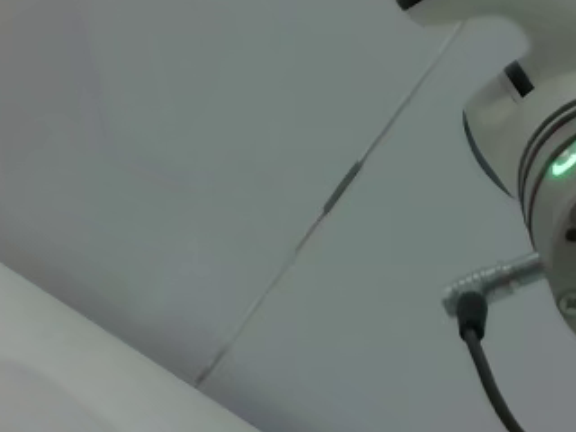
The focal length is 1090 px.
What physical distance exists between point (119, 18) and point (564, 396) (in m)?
0.388

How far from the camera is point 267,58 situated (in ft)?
2.195

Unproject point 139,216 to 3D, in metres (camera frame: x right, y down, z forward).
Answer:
(-0.094, 0.001, 0.690)

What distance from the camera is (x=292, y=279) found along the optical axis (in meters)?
0.708

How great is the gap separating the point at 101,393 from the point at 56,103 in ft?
0.602

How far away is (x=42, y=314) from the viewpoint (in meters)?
0.639

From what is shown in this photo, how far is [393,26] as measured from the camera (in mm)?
668

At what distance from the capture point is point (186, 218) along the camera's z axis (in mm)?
693

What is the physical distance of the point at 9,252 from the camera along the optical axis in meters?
0.688

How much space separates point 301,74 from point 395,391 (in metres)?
0.224

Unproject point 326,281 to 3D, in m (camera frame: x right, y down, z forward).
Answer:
(0.025, 0.043, 0.710)

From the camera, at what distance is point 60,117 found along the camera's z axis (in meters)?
0.670

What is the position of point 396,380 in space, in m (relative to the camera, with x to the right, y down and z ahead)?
(0.074, 0.111, 0.732)

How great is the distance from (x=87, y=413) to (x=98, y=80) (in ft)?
0.687

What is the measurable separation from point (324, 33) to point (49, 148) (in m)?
0.183

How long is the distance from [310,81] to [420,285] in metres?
0.154

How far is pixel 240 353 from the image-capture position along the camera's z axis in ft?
2.355

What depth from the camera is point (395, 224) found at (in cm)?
70.4
